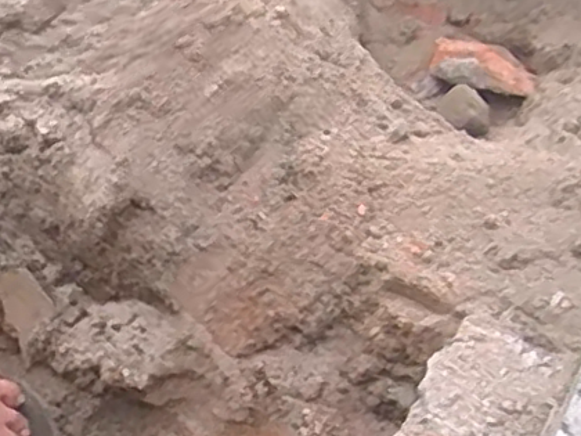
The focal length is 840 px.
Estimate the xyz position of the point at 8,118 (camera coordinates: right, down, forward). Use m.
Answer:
(-0.275, -0.097, 0.801)

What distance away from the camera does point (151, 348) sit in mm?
786

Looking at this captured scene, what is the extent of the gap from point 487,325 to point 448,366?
0.160ft

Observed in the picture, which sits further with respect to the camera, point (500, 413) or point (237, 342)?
point (237, 342)

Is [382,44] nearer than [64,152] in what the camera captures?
No

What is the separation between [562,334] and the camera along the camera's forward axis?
62.7 centimetres

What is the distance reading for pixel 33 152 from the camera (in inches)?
31.16

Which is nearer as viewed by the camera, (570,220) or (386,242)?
(570,220)

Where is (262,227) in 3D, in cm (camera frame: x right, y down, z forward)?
(-2.6, 0.9, 77.4)

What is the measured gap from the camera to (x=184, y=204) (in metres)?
0.768

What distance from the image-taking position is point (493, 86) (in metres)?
0.953

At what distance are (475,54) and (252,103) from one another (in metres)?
0.325

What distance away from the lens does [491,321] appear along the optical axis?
66.8 centimetres

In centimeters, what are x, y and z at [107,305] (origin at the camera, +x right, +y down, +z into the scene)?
(-18.2, 8.7, 82.4)

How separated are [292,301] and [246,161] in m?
0.136

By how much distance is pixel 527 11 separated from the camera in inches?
38.34

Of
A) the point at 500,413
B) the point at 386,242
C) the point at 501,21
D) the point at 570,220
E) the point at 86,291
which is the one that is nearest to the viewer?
the point at 500,413

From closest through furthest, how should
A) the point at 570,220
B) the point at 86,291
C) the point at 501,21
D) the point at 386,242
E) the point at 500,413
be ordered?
the point at 500,413 → the point at 570,220 → the point at 386,242 → the point at 86,291 → the point at 501,21

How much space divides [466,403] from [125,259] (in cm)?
34.9

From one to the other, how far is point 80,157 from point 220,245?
0.161m

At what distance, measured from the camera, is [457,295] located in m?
0.705

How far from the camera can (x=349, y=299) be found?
75.2 centimetres

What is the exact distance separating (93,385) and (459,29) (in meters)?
0.609
